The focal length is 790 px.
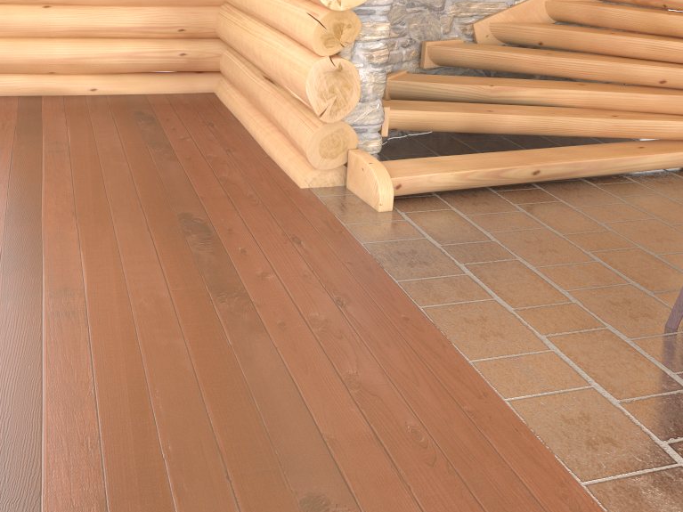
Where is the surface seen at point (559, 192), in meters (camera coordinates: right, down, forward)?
(1.53, -0.44, 5.59)

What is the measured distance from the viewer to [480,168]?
5.34 m

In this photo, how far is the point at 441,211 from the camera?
5.11m

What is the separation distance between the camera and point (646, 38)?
626cm

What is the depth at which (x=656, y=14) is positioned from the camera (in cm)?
629

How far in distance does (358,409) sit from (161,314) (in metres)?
1.13

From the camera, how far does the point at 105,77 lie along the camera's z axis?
25.1ft

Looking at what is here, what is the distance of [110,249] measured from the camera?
168 inches

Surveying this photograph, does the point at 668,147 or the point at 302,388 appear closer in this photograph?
the point at 302,388

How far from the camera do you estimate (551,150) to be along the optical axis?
587 centimetres

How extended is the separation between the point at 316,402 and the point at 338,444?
0.89ft

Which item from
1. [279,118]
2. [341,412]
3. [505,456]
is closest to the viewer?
[505,456]

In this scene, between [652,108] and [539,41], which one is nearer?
[652,108]

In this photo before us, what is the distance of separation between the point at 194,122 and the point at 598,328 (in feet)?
14.0

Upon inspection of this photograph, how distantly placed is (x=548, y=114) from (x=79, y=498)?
4525 millimetres

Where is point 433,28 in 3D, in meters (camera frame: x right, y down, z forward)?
(0.75, -1.88, 6.55)

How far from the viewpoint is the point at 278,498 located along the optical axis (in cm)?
253

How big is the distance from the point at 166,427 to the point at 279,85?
399 centimetres

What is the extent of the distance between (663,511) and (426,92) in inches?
163

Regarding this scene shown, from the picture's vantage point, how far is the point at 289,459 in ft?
8.91

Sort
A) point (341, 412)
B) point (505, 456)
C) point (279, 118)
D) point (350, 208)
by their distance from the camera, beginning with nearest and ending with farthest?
point (505, 456) → point (341, 412) → point (350, 208) → point (279, 118)

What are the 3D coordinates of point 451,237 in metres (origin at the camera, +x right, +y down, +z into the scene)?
(0.65, -0.11, 4.70)

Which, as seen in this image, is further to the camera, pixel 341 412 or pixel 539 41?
pixel 539 41
